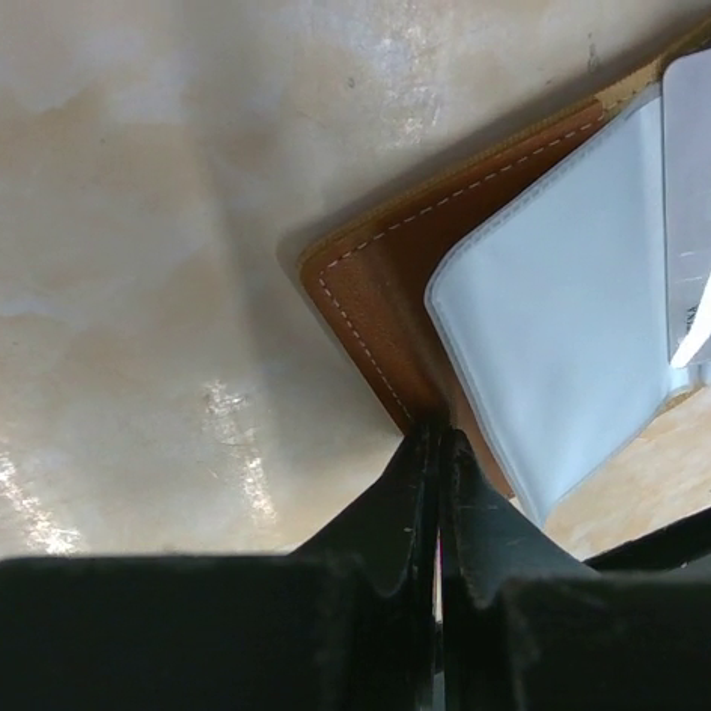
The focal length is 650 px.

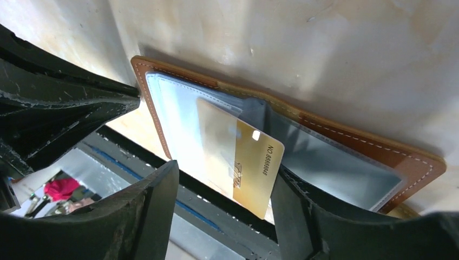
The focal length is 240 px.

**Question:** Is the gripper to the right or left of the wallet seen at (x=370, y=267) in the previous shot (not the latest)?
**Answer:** Right

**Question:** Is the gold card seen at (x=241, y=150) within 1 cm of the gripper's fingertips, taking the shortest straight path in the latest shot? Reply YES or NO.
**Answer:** NO

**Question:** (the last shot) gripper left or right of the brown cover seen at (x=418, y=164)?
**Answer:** Left

